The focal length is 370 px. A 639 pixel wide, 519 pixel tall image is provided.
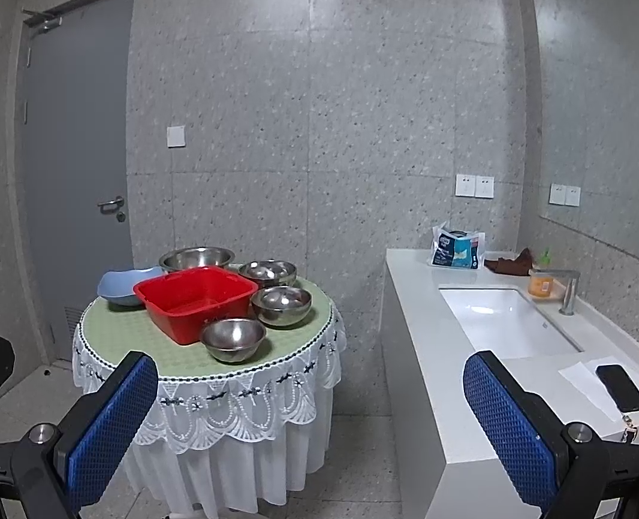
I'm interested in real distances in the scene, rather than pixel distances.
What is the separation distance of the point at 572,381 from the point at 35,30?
2751mm

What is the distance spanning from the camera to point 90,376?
591 millimetres

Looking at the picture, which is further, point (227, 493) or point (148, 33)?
point (148, 33)

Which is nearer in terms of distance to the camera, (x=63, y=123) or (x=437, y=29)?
(x=437, y=29)

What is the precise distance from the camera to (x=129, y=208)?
1537 mm

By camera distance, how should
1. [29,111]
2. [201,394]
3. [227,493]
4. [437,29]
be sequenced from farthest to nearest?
[29,111]
[437,29]
[227,493]
[201,394]

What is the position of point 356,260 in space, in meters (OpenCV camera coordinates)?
(0.154, 0.004, 1.516)

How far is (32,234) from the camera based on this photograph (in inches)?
65.15

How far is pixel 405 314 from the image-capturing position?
97.4 centimetres

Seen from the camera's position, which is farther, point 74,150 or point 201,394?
point 74,150

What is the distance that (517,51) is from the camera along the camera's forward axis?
4.056ft

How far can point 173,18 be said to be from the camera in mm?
1295

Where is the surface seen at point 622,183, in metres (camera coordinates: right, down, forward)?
(0.839, -0.201, 0.749)

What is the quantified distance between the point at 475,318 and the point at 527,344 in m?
0.212

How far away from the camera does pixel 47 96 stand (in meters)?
1.432

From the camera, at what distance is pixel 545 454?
2.47 inches

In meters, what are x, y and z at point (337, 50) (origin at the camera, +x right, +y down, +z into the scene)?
(0.078, -0.837, 1.310)

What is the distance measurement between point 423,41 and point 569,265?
102.5 cm

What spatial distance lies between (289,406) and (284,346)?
0.113 metres

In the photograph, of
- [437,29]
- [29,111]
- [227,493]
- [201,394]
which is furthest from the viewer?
[29,111]

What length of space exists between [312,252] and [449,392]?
0.967 meters

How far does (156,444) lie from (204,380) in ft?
0.620

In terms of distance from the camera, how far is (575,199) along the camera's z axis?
3.312 feet
